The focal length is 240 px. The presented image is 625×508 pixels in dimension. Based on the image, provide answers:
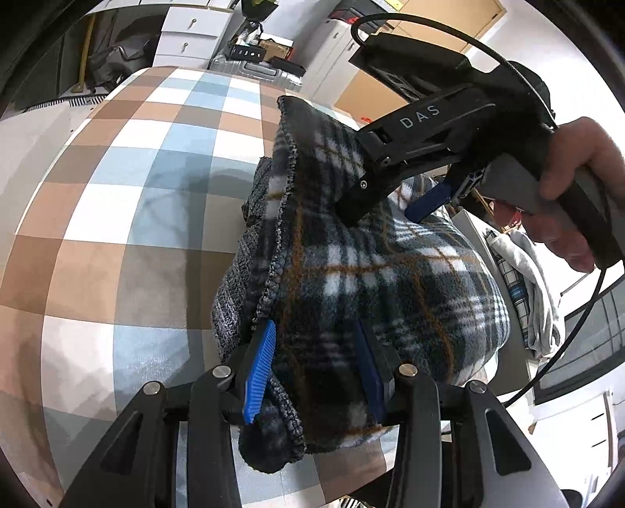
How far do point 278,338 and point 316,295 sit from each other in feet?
0.088

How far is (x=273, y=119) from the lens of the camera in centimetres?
32.3

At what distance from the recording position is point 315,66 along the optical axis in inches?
39.99

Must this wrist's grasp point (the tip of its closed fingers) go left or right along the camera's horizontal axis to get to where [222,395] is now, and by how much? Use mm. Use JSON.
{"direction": "left", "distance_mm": 28}

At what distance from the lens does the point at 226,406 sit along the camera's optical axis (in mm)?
62

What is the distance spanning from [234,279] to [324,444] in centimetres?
9.4

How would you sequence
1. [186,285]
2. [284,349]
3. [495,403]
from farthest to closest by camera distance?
[186,285] → [284,349] → [495,403]

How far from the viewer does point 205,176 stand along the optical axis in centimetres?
20.3

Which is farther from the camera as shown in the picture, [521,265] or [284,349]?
[521,265]

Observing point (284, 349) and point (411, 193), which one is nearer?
point (284, 349)

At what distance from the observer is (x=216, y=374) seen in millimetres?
73

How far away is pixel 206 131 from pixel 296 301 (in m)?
0.249

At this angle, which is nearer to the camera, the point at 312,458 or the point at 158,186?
the point at 312,458

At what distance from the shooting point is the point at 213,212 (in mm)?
188

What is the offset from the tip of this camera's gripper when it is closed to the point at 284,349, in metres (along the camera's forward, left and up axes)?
(-0.023, 0.012, -0.004)

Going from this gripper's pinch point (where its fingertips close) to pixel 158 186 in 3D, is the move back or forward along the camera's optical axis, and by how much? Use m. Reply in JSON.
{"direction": "forward", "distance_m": 0.043}

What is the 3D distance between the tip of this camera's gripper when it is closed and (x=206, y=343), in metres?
0.067

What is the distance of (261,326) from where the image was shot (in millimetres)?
101

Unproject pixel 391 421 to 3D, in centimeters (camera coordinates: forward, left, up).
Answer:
(6.2, -2.5, -4.9)

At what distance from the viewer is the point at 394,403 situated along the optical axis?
65 millimetres

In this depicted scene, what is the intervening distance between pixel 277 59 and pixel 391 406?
133.2 cm

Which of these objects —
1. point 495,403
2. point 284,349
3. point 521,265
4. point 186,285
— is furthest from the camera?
point 521,265

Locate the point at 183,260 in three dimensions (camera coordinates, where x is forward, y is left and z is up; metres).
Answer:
(0.155, 0.091, 0.004)

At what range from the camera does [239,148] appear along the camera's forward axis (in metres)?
0.248

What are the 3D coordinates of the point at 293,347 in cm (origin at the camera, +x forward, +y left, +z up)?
(10.8, 0.9, -3.8)

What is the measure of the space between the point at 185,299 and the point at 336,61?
4.798 feet

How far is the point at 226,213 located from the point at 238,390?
15.9 centimetres
